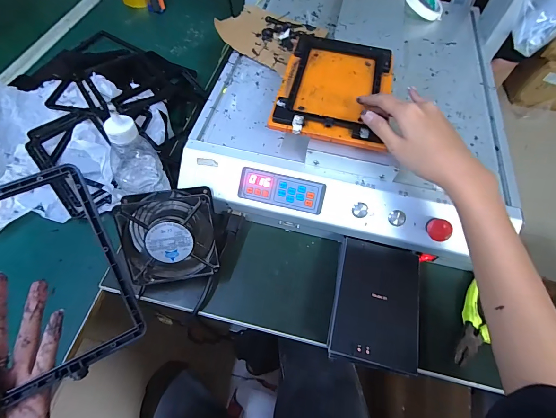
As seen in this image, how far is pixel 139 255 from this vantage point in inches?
16.58

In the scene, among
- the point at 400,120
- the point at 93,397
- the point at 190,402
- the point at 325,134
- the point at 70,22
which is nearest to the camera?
the point at 400,120

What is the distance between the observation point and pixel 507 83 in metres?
1.70

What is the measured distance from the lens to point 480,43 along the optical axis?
0.59 m

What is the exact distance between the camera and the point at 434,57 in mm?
553

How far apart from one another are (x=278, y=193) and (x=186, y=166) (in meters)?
0.14

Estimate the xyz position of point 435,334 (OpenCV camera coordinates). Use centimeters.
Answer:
(21.9, 17.3, 43.6)

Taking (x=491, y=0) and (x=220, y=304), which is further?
(x=491, y=0)

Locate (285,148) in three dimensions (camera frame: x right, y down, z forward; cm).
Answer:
(1.1, -8.7, 43.4)

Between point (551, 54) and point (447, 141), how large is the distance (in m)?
1.87

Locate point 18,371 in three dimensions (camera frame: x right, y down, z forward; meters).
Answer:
(-0.214, 0.133, 0.262)

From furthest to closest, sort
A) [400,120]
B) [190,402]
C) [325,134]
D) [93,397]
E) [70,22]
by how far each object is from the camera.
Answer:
[93,397] → [70,22] → [190,402] → [325,134] → [400,120]

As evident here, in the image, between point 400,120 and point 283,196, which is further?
point 283,196

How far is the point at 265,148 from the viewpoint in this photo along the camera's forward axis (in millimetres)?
433

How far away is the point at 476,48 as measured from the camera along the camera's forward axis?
1.907ft

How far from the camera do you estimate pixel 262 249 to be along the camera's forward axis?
19.09 inches

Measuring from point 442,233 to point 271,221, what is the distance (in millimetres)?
238

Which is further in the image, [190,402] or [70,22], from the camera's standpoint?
[70,22]

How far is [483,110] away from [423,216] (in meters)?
0.23

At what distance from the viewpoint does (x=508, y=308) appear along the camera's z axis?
11.25 inches

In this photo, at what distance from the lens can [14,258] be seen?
1.565 feet

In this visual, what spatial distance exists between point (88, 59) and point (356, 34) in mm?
509

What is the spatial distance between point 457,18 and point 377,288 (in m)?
0.61
